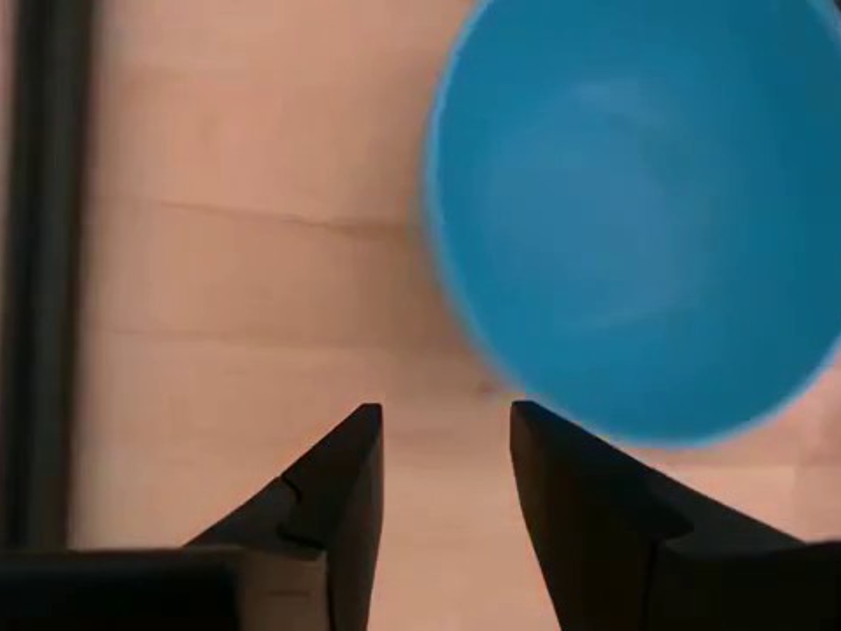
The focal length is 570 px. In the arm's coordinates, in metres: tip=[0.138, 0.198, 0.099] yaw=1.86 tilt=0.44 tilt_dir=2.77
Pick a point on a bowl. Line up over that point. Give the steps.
Bowl: pixel (656, 156)
Where the gripper would land: (339, 371)
Error right in the image ≈ 0.127 m
Error up in the image ≈ 0.084 m
Image right, in the arm's axes = (cos(yaw), sin(yaw)) = (cos(1.86), sin(1.86)) = (-0.285, 0.958)
Image up, in the arm's axes = (-sin(yaw), cos(yaw)) = (-0.958, -0.285)
Move = error right × image right + error up × image up = 0.127 × (-0.285, 0.958) + 0.084 × (-0.958, -0.285) = (-0.117, 0.098) m
Target = tip + move = (0.138, 0.198) + (-0.117, 0.098) = (0.021, 0.296) m
Distance to move = √((-0.117)² + 0.098²) = 0.153 m
Lined up already (within 0.02 m)? 0.153 ≥ 0.02, so no
